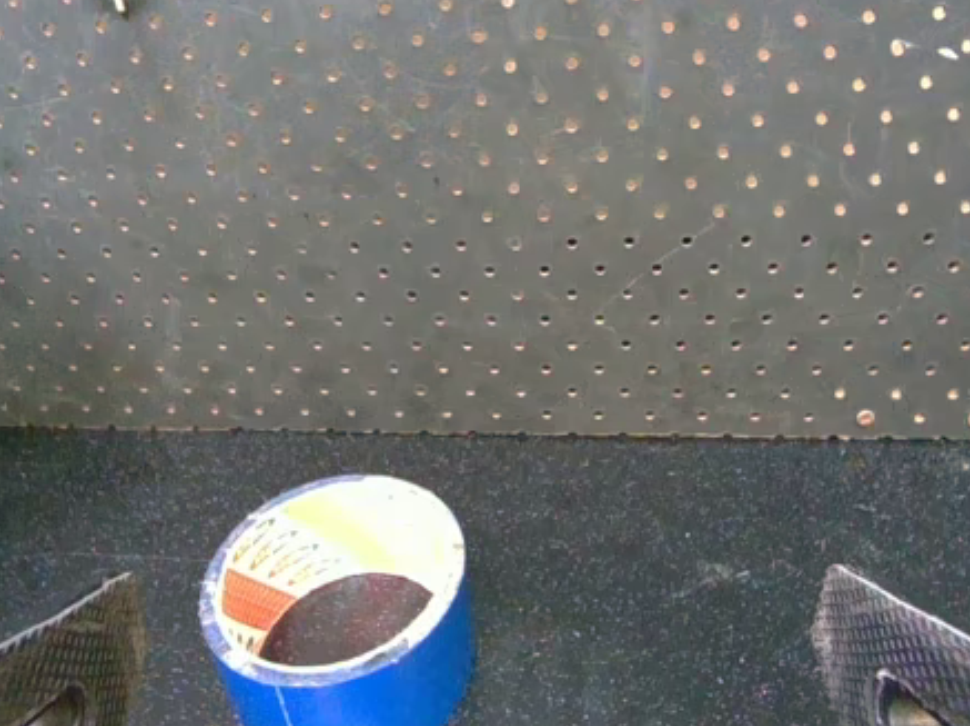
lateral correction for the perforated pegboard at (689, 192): 87 millimeters to the right
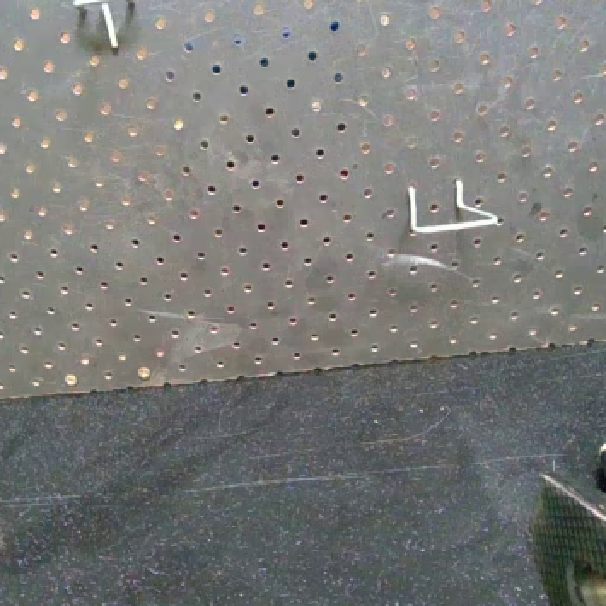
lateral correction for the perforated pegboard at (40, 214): 143 millimeters to the left
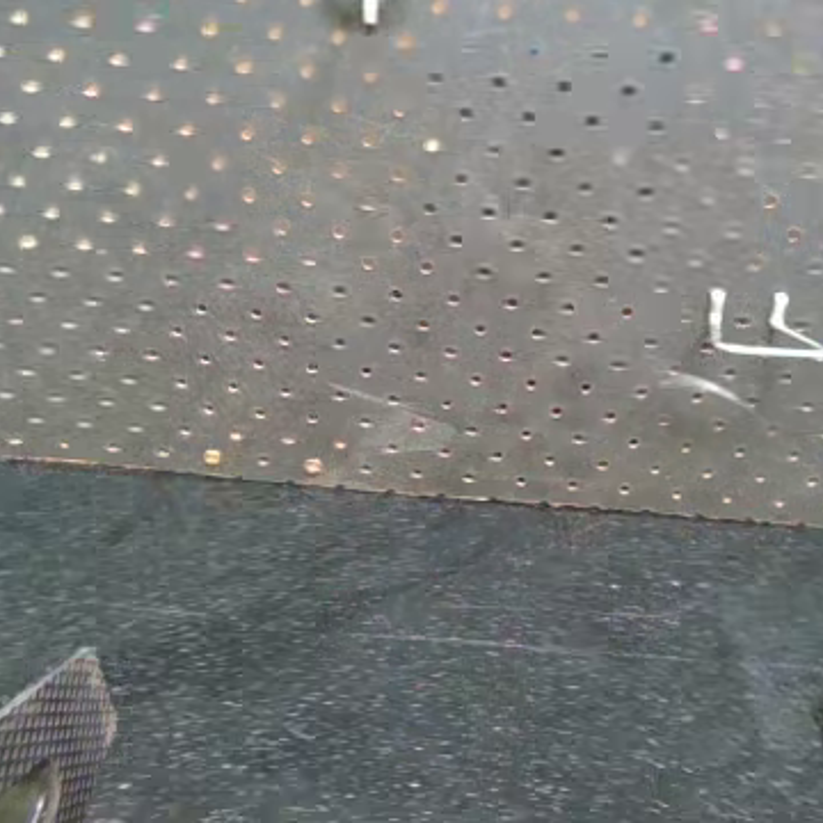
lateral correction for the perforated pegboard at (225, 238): 115 millimeters to the left
